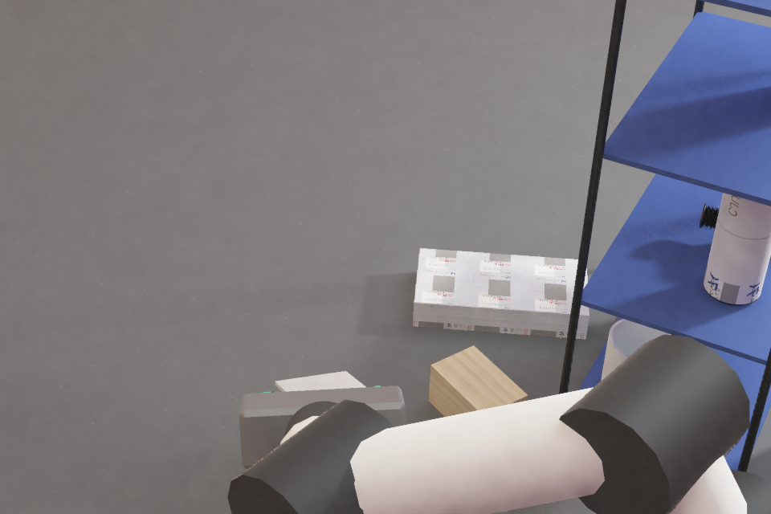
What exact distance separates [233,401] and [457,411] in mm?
230

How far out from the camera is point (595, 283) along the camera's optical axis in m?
1.248

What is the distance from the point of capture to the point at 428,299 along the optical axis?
1431 mm

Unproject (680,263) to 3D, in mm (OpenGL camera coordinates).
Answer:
(285, -7, -1275)

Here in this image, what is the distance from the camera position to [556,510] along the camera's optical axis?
124.5 cm

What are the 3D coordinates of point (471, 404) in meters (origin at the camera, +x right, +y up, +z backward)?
(0.083, -0.143, -1.286)

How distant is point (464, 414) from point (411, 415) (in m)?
0.375

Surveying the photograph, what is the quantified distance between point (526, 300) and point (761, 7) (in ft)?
1.695

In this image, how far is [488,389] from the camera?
1.301 meters

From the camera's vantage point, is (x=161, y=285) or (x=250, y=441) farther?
(x=161, y=285)

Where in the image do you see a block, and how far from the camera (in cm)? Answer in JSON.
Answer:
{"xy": [471, 384], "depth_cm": 130.7}

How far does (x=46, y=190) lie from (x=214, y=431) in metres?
0.479

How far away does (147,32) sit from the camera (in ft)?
6.440

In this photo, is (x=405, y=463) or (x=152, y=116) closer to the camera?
(x=405, y=463)

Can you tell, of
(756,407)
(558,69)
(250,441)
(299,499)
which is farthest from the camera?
(558,69)

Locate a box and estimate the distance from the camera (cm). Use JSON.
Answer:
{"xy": [496, 293], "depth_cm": 144.3}

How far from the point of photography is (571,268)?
1.481 metres

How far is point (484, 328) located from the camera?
4.728 ft

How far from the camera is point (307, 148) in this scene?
5.663 ft
